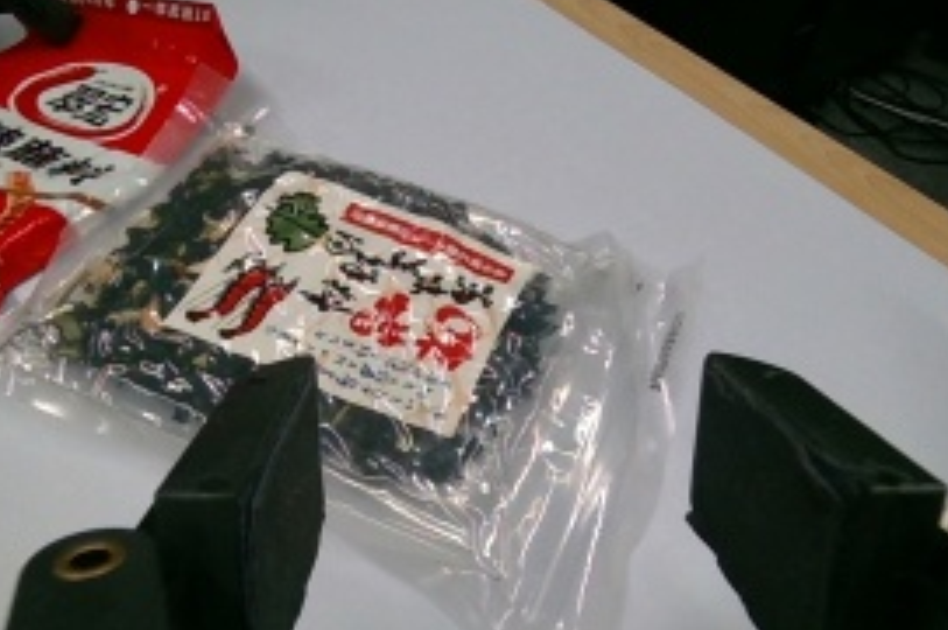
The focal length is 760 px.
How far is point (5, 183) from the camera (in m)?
0.360
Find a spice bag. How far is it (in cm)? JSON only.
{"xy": [467, 323], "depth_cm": 30.2}
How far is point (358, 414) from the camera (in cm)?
27.7
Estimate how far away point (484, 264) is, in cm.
32.7
